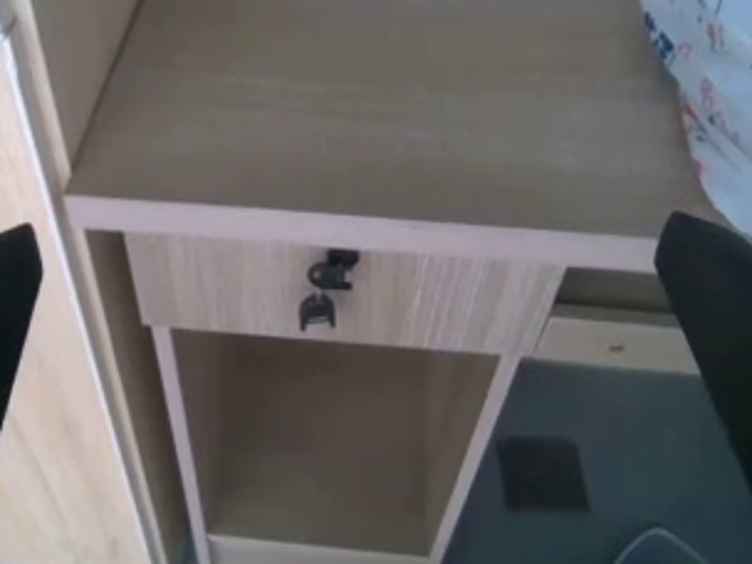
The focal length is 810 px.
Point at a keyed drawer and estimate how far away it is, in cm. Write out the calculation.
Position in the image: (431, 303)
Edge pixels: (134, 279), (541, 311)
Apparent size = sqrt((541 - 134)^2 + (311 - 279)^2) = 408 px
Actual size: about 28.9 cm
Distance = focal length * actual size / apparent size = 810 * 28.9 / 408 = 57.4 cm
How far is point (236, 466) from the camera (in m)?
1.043
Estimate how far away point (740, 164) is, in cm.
47.8
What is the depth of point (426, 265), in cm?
53.8
